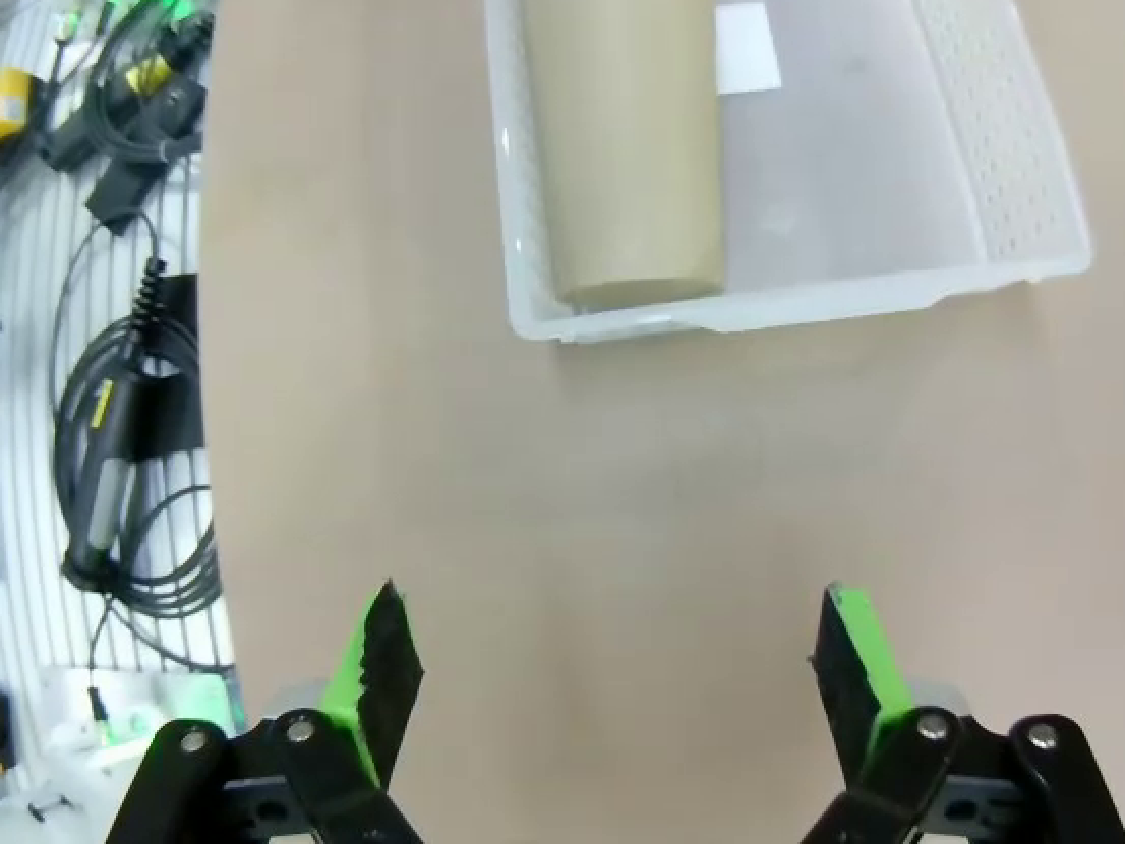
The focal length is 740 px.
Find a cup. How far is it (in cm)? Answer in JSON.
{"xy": [621, 96], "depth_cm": 24.9}
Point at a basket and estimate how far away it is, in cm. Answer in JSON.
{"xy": [969, 135], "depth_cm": 30.6}
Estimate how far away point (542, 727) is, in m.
0.299
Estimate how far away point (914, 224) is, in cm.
30.5
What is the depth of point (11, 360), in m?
0.548
